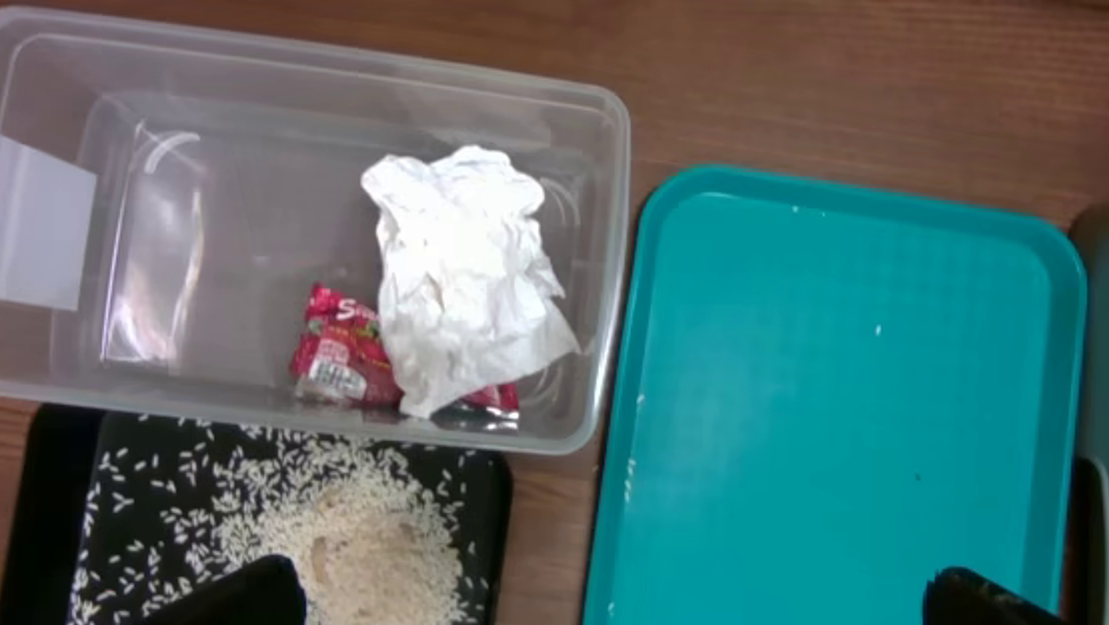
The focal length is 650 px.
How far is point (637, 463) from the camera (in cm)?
41.7
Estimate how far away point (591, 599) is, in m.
0.41
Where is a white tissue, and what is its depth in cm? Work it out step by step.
Location: (475, 331)
Endpoints: (439, 161), (489, 386)
Size in pixels = sqrt((489 - 439)**2 + (386 - 161)**2) = 230 px
Actual size ~ 13.8 cm
Depth = focal length * actual size / size in pixels = 650 * 13.8 / 230 = 39.0 cm
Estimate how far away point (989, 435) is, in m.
0.43
